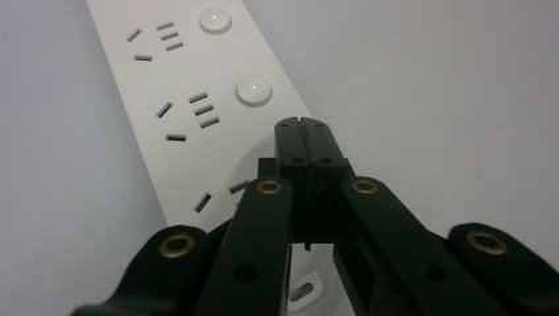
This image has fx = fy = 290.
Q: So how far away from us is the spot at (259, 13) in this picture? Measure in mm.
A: About 177 millimeters.
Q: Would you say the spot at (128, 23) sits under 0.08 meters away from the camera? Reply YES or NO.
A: NO.
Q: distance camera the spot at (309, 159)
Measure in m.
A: About 0.085 meters.
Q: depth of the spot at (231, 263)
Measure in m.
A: About 0.054 meters.
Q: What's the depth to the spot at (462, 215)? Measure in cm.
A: About 13.8 centimeters.
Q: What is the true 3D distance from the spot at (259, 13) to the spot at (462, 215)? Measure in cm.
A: About 16.0 centimeters.
